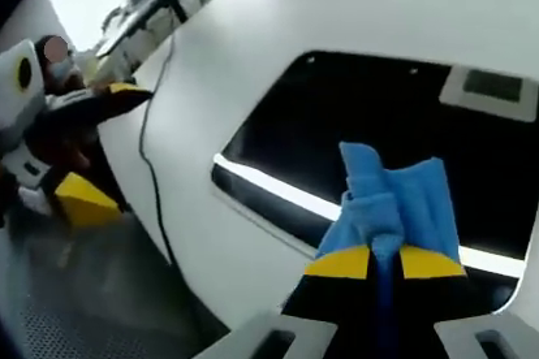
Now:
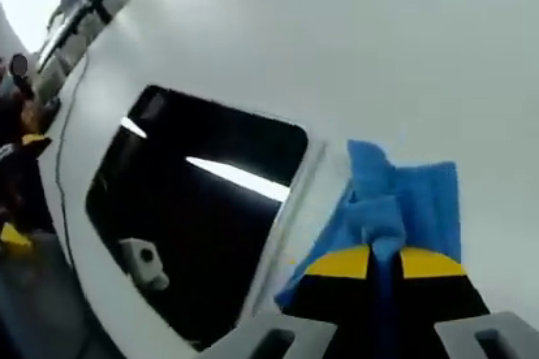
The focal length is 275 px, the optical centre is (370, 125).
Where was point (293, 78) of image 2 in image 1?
[499, 51]
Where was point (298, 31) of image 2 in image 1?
[480, 18]
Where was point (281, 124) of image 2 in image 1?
[513, 80]
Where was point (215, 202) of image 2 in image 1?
[471, 144]
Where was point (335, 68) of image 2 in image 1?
[531, 46]
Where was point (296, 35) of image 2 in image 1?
[480, 20]
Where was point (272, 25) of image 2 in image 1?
[448, 11]
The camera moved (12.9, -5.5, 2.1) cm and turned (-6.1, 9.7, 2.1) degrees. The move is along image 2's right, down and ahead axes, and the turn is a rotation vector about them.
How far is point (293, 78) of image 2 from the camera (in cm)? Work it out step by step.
In image 1: (499, 51)
Lens distortion: too large to triangulate
Depth ≈ 19.8 cm
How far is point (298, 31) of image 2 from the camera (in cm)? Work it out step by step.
In image 1: (480, 18)
Lens distortion: too large to triangulate
Depth ≈ 23.0 cm
